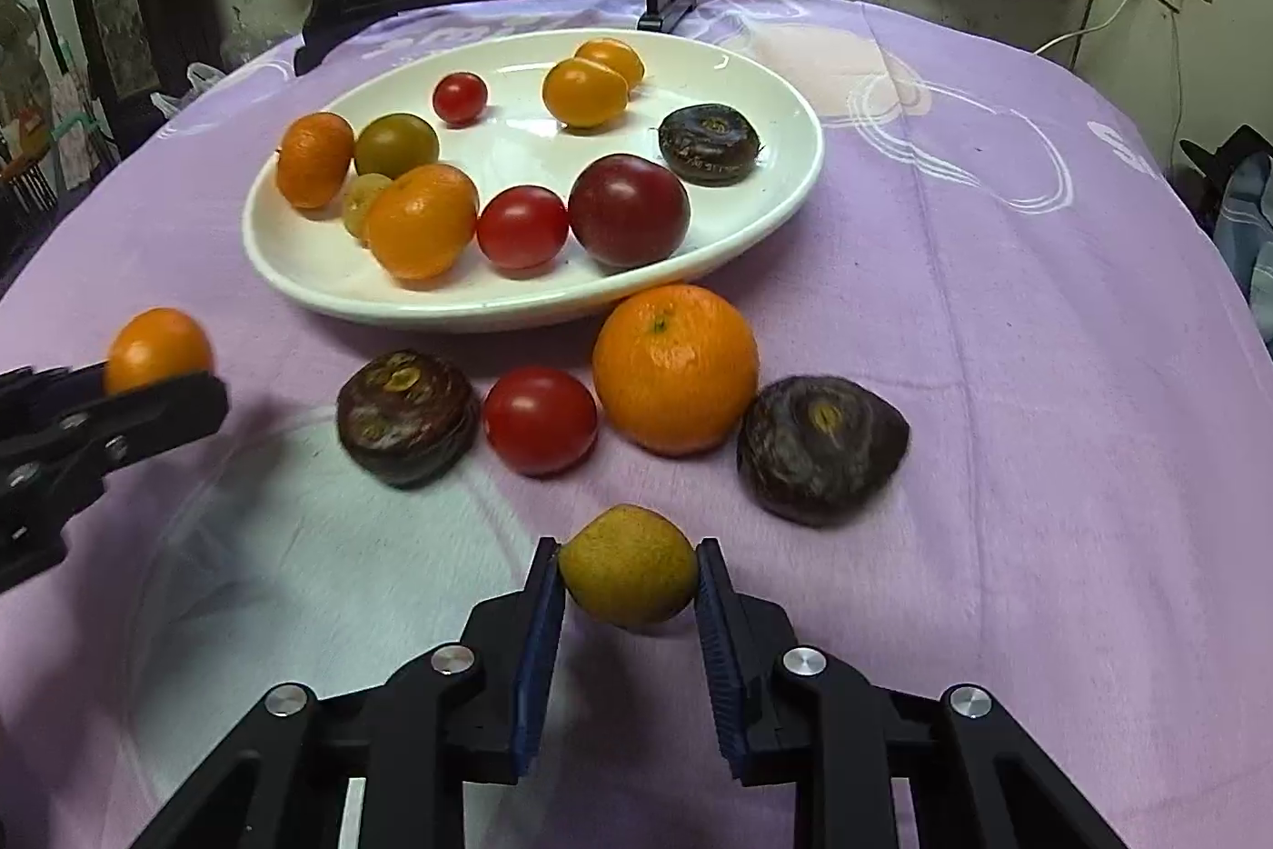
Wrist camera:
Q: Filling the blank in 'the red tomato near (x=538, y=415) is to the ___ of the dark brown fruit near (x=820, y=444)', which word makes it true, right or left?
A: left
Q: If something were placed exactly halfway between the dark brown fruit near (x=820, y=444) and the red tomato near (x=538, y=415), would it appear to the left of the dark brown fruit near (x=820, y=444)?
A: yes
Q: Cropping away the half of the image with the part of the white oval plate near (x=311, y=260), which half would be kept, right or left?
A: right
